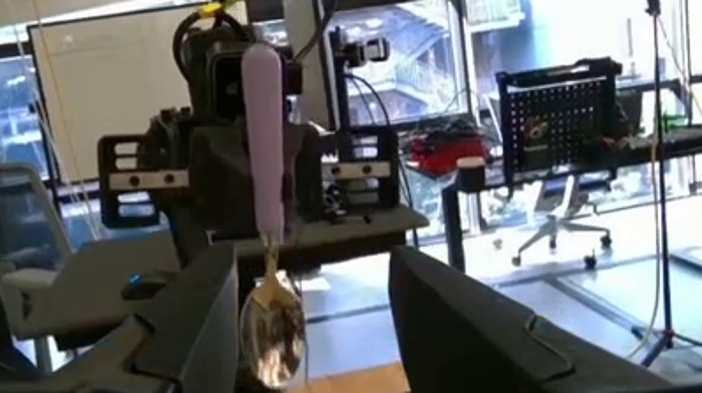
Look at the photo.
<question>The pale lavender handle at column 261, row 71 sideways from the fingers: how far? Roughly is fine. Don't use digits.</question>
<answer>two centimetres left</answer>
<question>How far should I advance the hand so its fingertips are level with the pale lavender handle? Roughly is fine. Don't use digits.</question>
<answer>seventeen centimetres</answer>
